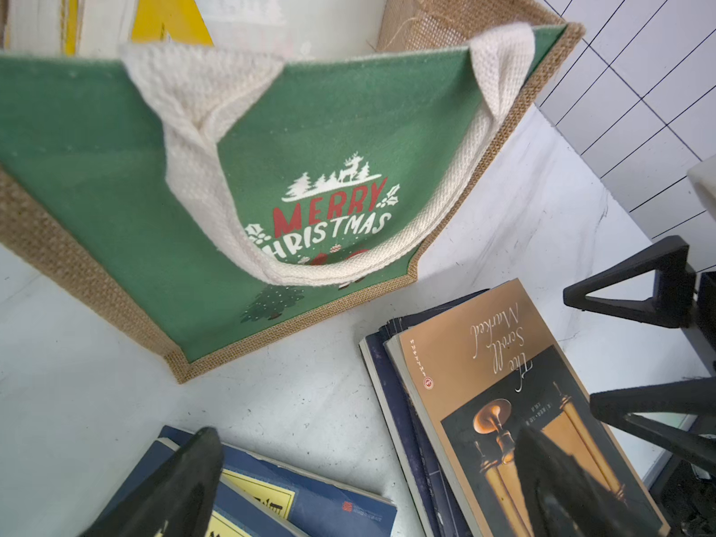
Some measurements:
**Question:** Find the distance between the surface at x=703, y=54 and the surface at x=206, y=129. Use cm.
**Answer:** 70.1 cm

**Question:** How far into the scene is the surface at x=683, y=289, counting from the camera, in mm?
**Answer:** 211 mm

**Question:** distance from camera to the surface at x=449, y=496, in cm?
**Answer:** 22.2 cm

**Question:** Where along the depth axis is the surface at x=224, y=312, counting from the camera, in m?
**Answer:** 0.210 m

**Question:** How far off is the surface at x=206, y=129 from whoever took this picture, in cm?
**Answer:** 8.1 cm

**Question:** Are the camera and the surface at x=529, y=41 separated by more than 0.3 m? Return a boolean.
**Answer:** false

